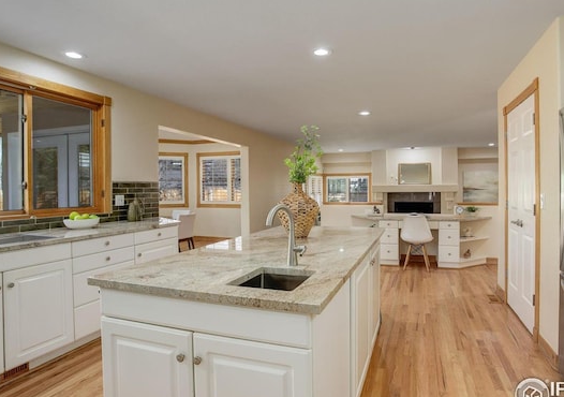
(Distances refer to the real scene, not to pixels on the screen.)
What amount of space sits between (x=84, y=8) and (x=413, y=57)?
2305 millimetres

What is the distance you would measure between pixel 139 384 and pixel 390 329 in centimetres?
220

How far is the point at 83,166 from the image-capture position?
3.37 metres

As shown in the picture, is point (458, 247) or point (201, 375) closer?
point (201, 375)

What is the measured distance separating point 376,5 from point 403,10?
178 millimetres

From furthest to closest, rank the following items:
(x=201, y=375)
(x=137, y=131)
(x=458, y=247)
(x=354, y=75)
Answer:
1. (x=458, y=247)
2. (x=137, y=131)
3. (x=354, y=75)
4. (x=201, y=375)

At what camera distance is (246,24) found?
2295mm

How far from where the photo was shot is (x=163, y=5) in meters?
2.10

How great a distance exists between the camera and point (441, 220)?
5.41 metres

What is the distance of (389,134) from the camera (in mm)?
6181

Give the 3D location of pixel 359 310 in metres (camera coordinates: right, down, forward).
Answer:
(0.42, 0.60, 1.85)

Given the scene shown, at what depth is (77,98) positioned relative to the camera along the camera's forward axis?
3192mm

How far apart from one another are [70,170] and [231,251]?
211cm

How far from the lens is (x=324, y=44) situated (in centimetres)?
256

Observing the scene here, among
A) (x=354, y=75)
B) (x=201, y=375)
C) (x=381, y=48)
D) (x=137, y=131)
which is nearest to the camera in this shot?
(x=201, y=375)

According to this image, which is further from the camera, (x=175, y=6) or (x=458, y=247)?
(x=458, y=247)

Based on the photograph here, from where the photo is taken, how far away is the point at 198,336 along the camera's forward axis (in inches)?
50.4

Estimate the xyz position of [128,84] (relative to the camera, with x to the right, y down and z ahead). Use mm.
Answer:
(-1505, -1122, 3547)

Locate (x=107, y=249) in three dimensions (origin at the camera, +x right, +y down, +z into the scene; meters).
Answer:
(-1.37, 0.40, 2.83)

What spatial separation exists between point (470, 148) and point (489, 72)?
17.3 feet

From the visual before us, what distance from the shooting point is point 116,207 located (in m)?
3.54

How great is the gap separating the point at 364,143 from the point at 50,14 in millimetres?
5878

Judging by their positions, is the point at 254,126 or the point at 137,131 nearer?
the point at 137,131
